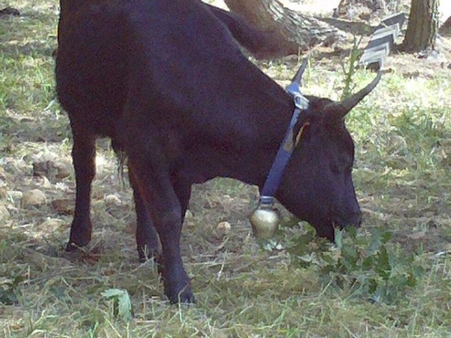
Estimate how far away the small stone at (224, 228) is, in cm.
974.8
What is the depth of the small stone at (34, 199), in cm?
1015.3
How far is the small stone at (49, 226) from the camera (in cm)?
967.8
